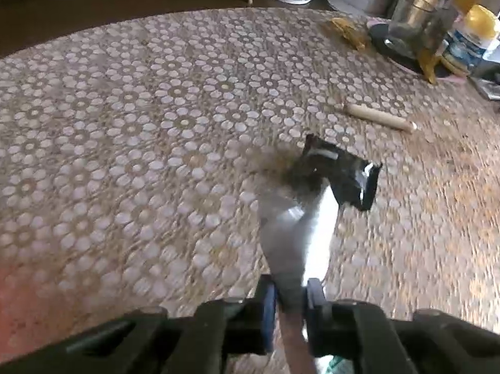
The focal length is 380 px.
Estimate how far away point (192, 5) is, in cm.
136.5
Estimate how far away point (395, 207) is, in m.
0.325
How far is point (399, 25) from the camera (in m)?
0.487
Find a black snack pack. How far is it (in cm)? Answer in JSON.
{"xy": [352, 177], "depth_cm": 30.0}
